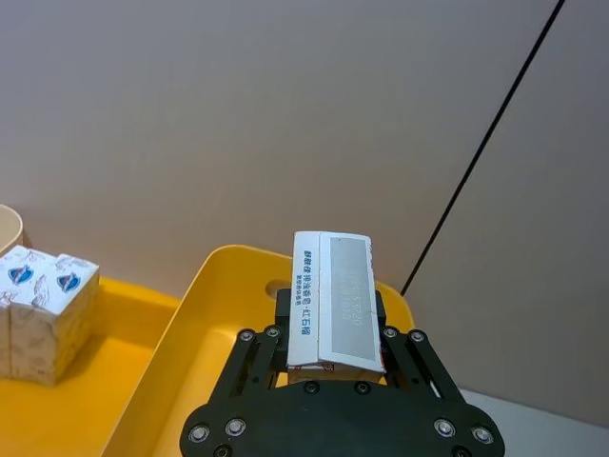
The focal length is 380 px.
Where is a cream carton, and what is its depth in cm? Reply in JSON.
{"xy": [49, 324], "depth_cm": 28.0}
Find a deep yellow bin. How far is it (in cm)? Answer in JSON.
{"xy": [226, 299], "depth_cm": 40.1}
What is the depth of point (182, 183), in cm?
34.8
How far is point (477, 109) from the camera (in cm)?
28.2
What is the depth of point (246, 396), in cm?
11.9
